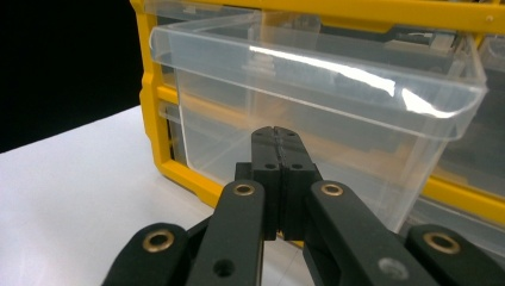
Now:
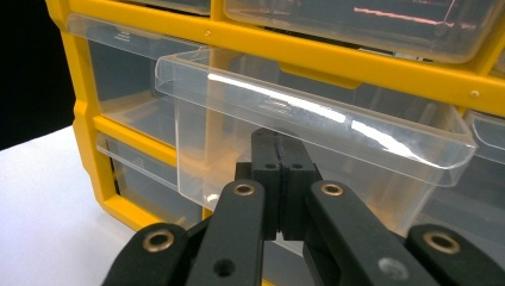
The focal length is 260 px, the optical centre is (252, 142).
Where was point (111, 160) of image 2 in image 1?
[169, 127]
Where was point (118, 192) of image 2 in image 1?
[173, 157]
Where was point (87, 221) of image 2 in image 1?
[147, 181]
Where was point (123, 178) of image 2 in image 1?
[178, 142]
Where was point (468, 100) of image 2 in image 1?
[484, 25]
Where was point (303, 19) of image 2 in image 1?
out of view
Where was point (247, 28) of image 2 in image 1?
out of view
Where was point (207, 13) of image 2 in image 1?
out of view
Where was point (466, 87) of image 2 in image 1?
[482, 14]
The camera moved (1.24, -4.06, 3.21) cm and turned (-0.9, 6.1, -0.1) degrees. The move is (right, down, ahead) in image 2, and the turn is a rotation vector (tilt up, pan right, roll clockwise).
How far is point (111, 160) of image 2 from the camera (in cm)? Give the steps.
Same point in image 1: (169, 127)
Lens distortion: small
Without the rotation = (169, 127) rotated by (0.9, -6.1, 0.1) degrees = (137, 122)
Disparity in y = 122 - 160 = -38 px
Pixels from centre = 122 - 142 = -20 px
Depth = (focal length * move down - pixels from centre * move ahead) / disparity = (260 * (-4.06) - (-20) * 3.21) / (-38) = (-1055.6 - (-64.2)) / (-38) = -991.4 / (-38) = 26.1 cm
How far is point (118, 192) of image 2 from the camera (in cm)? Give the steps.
Same point in image 1: (173, 157)
Lens distortion: small
Without the rotation = (173, 157) rotated by (0.9, -6.1, 0.1) degrees = (142, 153)
Disparity in y = 153 - 192 = -39 px
Pixels from centre = 153 - 142 = 11 px
Depth = (focal length * move down - pixels from centre * move ahead) / disparity = (260 * (-4.06) - 11 * 3.21) / (-39) = (-1055.6 - 35.31) / (-39) = -1090.91 / (-39) = 28.0 cm
